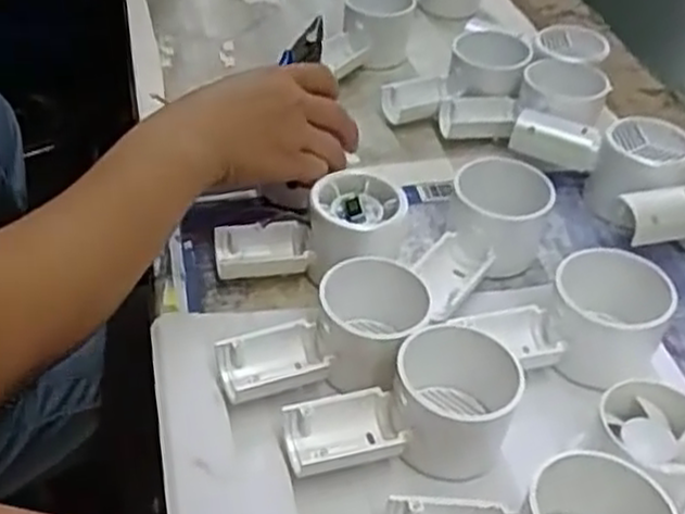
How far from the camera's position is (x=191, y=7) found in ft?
2.625

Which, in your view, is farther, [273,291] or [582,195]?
[582,195]

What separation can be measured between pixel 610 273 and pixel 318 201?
0.542ft

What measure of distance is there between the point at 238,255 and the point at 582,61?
325 millimetres

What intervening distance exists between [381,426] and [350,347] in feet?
0.140

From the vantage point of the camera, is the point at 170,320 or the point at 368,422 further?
the point at 170,320

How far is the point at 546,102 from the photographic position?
0.616 meters

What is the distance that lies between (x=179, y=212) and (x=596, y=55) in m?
0.369

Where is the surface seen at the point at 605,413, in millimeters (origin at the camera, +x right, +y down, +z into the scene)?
(124, 74, 424)

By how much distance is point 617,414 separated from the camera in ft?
1.414

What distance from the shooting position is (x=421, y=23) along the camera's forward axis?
782 millimetres

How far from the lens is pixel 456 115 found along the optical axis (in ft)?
2.126

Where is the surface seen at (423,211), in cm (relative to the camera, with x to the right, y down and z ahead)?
(5.5, -3.2, 58.9)

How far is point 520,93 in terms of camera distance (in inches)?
25.18

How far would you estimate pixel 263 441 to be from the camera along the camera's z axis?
0.437 m

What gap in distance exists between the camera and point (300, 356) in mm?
458

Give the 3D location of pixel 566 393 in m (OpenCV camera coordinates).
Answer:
(0.119, 0.074, 0.477)

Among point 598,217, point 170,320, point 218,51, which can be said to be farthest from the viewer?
point 218,51

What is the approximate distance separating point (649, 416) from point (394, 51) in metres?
0.405

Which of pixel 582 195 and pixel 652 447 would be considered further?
pixel 582 195

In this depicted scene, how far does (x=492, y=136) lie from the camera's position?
2.108ft

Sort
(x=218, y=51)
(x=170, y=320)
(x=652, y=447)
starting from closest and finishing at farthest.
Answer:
(x=652, y=447)
(x=170, y=320)
(x=218, y=51)

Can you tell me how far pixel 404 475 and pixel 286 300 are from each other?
5.26 inches
